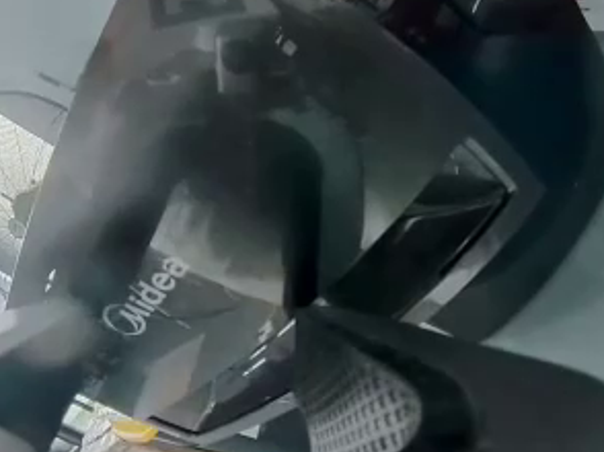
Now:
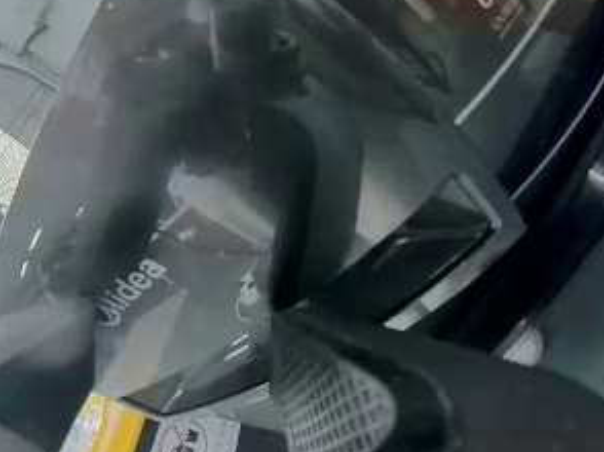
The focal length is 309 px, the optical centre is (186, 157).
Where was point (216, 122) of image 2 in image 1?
moved
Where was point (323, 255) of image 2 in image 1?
moved
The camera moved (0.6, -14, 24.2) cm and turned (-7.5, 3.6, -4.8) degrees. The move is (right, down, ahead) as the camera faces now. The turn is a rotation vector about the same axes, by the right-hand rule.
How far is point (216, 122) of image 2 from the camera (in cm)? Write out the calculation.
Match in image 1: it moved, so can't triangulate
Depth ≈ 8.0 cm
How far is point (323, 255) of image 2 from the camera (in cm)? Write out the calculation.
Match in image 1: it moved, so can't triangulate
Depth ≈ 9.5 cm
